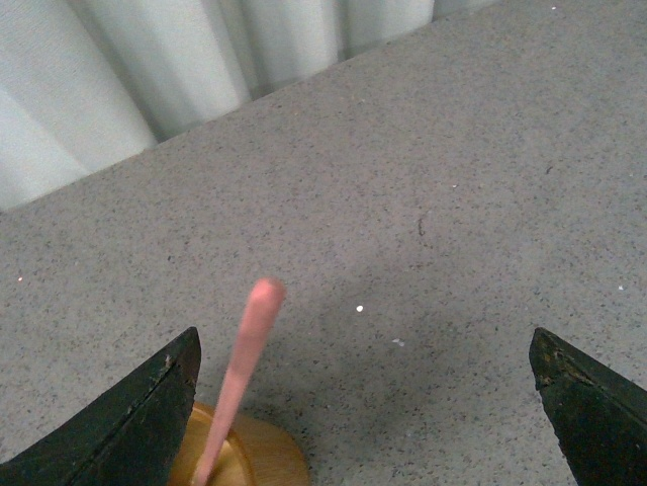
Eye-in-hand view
need to line up on the holder at x=241, y=459, how much each way
Left: 39 mm / down: 76 mm
how far is the holder at x=241, y=459 in front of gripper along the direction its pointing
16 mm
